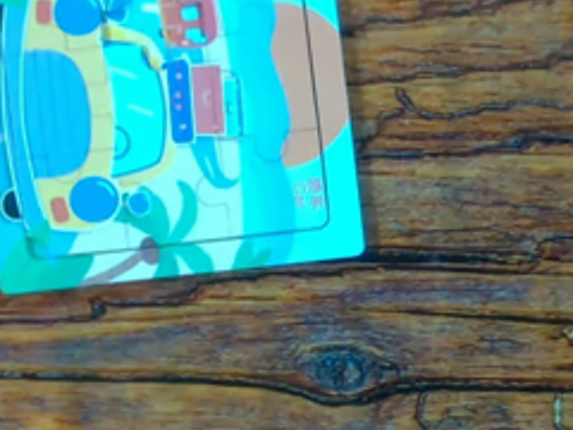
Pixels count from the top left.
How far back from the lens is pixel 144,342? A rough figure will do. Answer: 46 cm
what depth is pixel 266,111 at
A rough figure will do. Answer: 45 cm
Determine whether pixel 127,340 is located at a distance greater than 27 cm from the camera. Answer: Yes
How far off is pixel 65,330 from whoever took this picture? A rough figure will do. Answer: 46 cm
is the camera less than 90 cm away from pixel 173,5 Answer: Yes
